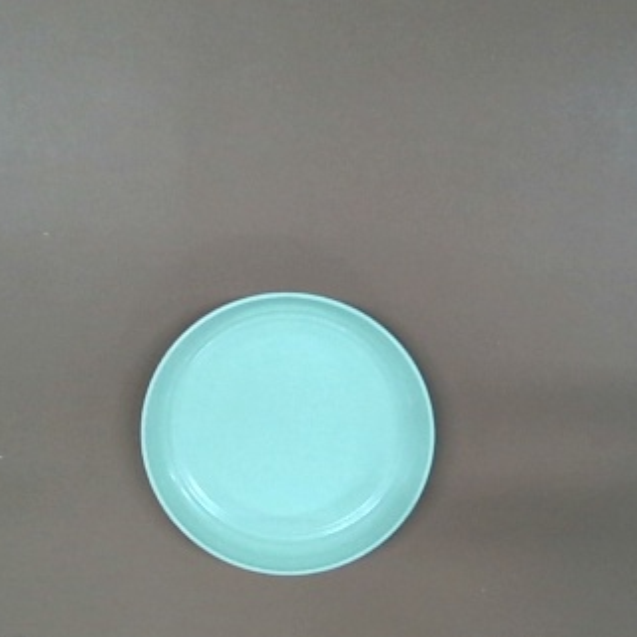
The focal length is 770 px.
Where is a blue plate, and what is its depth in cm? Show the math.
Location: (289, 430)
Opposite edges: (142, 433), (432, 433)
Apparent span = 432 - 142 = 290 px
True span ≈ 19.8 cm
Distance = focal length · true span / apparent span = 770 · 19.8 / 290 = 52.6 cm
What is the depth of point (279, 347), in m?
0.526
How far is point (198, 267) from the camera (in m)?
0.522
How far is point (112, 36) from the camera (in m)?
0.492
